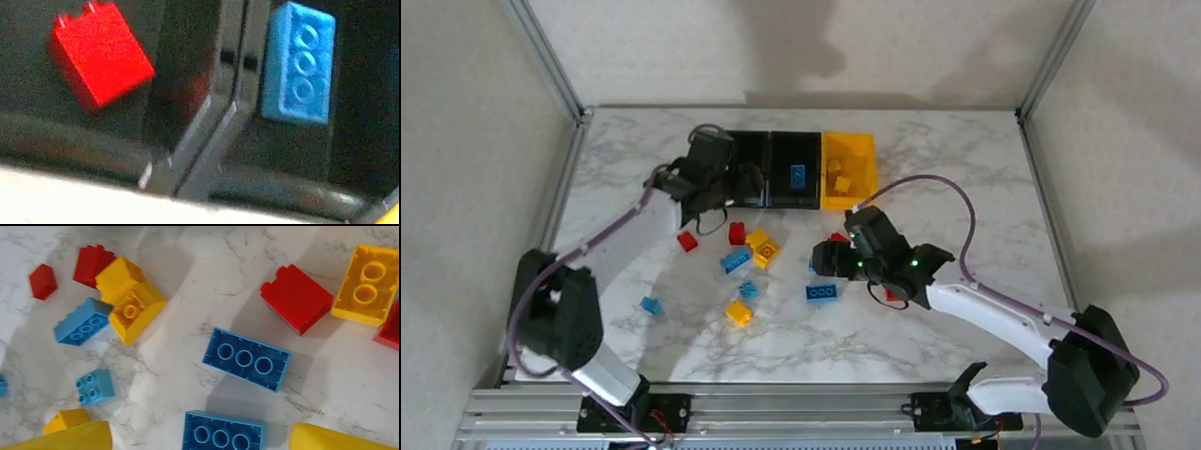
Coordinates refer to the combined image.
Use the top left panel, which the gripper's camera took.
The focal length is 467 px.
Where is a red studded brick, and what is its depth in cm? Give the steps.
Pixel: (101, 55)
Opposite edges: (75, 17), (122, 95)
Size in the image = √((122 − 75)² + (95 − 17)²) = 91 px
Real size ≈ 4.1 cm
Depth = focal length × real size / size in the image = 467 × 4.1 / 91 = 21.0 cm
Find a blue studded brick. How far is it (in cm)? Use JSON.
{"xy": [299, 61], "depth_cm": 26.6}
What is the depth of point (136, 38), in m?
0.250
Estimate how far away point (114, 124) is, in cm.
24.0
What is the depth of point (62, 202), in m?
0.230
